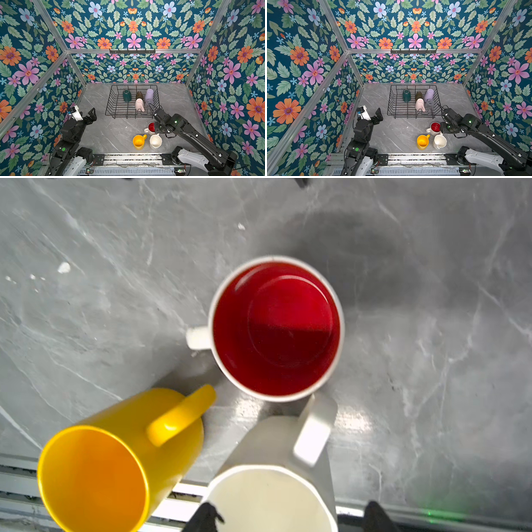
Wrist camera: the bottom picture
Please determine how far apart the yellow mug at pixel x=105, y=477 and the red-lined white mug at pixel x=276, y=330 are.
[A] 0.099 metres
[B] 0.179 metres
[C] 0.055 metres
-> [B] 0.179 metres
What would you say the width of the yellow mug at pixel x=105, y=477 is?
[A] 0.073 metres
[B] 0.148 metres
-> [A] 0.073 metres
